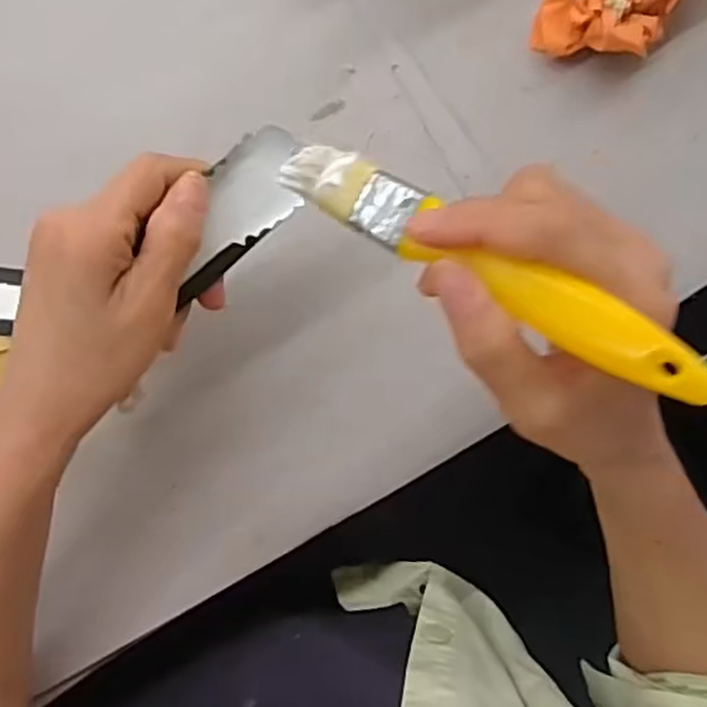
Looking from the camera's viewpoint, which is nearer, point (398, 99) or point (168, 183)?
point (168, 183)

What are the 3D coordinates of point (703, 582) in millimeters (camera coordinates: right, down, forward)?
(160, 105, 332)

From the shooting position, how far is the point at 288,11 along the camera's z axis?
16.29 inches

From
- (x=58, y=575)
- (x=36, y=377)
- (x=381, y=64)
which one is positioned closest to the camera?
(x=36, y=377)

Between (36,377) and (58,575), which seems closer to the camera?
(36,377)

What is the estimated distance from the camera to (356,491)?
0.39 metres

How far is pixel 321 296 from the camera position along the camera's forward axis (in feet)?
1.27

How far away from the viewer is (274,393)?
0.39m

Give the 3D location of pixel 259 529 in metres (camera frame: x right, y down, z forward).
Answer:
(-0.048, 0.091, 0.382)

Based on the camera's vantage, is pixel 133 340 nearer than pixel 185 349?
Yes

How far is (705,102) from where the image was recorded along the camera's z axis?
0.42 meters

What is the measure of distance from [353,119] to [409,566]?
0.30m

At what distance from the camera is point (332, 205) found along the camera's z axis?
269 mm

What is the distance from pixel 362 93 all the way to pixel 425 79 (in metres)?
0.04

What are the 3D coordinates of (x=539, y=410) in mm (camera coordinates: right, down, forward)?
(61, 19, 239)

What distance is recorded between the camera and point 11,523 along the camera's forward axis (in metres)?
0.29

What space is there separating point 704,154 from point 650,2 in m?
0.09

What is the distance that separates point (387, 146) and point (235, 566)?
23.6 centimetres

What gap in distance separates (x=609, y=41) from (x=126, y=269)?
0.28 m

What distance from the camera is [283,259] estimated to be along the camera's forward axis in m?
0.38

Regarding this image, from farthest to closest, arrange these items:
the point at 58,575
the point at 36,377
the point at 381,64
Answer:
the point at 381,64 → the point at 58,575 → the point at 36,377

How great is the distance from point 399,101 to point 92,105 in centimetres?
16.8

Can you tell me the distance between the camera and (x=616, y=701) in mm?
390
